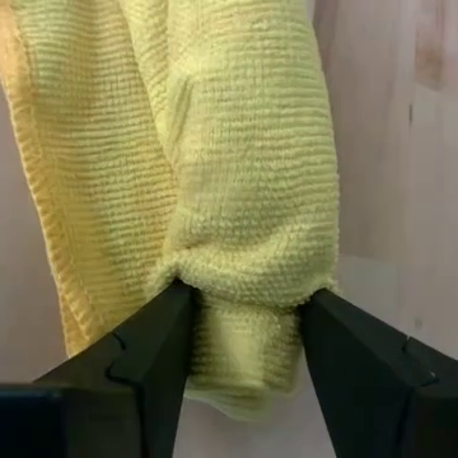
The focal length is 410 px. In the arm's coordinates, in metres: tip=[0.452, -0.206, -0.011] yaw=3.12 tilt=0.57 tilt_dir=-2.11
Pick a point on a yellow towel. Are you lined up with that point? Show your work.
Yellow towel: pixel (237, 191)
Where the gripper would land: (252, 304)
Offset right in the picture ≈ -0.011 m
Offset up in the picture ≈ 0.026 m
Picture right, in the arm's axes = (cos(yaw), sin(yaw)) = (cos(3.12), sin(3.12)) = (-1.000, 0.022)
Picture up, in the arm's axes = (-sin(yaw), cos(yaw)) = (-0.022, -1.000)
Move = offset right × picture right + offset up × picture up = -0.011 × (-1.000, 0.022) + 0.026 × (-0.022, -1.000) = (0.010, -0.026) m
New position = tip + move = (0.452, -0.206) + (0.010, -0.026) = (0.462, -0.232) m
Length of the move = √(0.010² + (-0.026)²) = 0.028 m
Lined up (within 0.02 m)? 0.028 ≥ 0.02, so no
